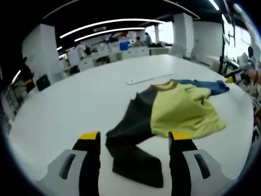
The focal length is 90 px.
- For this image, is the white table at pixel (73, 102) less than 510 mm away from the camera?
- Yes
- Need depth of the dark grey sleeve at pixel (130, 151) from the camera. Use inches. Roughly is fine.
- That's 6 in.
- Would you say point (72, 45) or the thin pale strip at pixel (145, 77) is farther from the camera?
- Point (72, 45) is more distant.
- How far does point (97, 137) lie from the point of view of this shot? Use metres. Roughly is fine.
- It's roughly 0.09 m from the lens.
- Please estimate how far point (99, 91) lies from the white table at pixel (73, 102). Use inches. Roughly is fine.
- approx 6 in
